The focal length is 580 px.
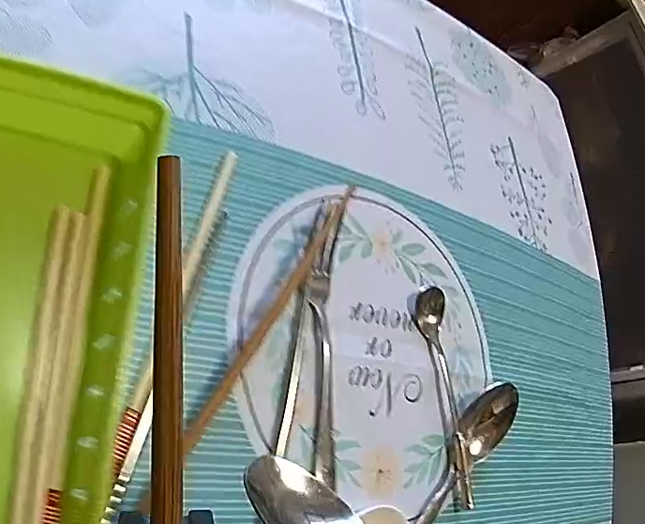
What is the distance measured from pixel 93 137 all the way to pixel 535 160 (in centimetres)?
41.8

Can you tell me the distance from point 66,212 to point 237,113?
123 millimetres

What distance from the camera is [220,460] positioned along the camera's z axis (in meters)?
0.250

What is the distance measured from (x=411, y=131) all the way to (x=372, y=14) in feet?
0.364

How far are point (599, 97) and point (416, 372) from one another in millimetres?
763

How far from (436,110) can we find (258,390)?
0.917ft

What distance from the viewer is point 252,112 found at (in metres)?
0.328

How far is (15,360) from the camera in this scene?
20.7 cm

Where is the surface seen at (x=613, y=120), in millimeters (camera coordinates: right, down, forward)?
(487, -247, 844)

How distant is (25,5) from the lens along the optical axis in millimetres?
266

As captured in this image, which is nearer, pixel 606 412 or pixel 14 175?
pixel 14 175

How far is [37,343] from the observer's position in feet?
0.694

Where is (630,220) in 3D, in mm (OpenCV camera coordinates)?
(483, -87, 807)

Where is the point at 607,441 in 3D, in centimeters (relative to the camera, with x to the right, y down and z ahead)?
(27.8, 14.5, 48.1)

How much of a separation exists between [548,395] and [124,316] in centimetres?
35.2

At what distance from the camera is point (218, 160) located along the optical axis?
0.302m

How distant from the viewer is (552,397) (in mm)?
432

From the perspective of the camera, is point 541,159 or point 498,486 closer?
point 498,486

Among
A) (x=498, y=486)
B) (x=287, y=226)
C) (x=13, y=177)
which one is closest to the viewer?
(x=13, y=177)

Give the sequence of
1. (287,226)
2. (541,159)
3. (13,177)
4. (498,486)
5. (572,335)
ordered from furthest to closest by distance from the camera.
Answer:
(541,159)
(572,335)
(498,486)
(287,226)
(13,177)

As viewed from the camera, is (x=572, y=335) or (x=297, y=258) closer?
(x=297, y=258)

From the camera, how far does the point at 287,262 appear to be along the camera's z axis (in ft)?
1.006

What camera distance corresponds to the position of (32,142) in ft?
0.786
